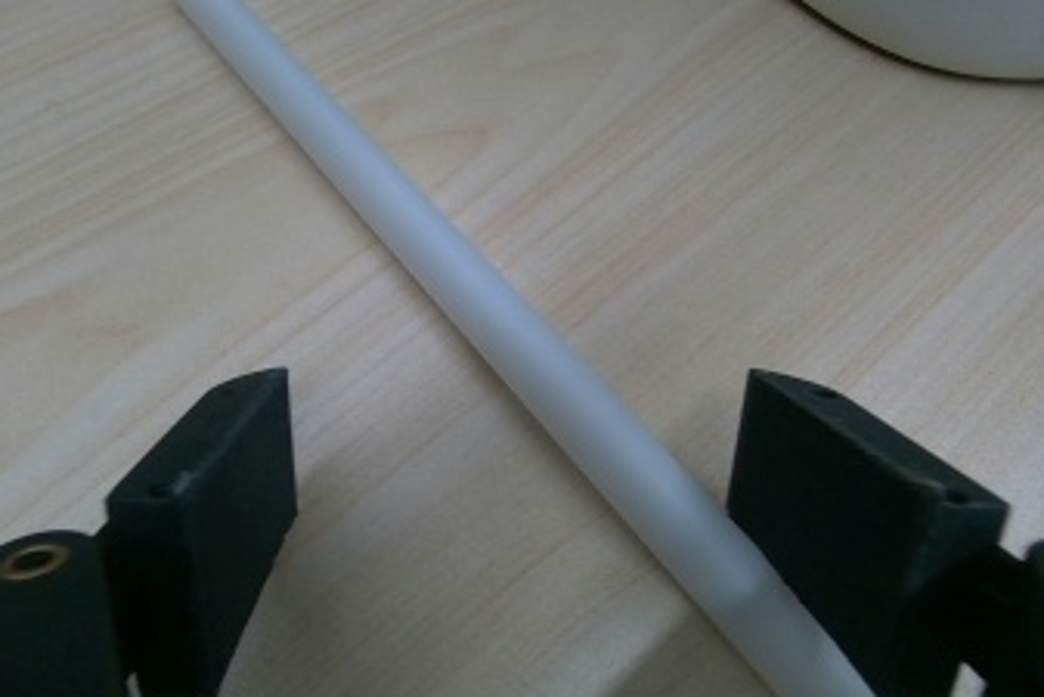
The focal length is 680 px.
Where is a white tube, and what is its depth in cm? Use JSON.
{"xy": [704, 549], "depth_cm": 9.8}
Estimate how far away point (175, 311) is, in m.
0.125
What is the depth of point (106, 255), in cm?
13.1
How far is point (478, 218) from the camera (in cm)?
13.6
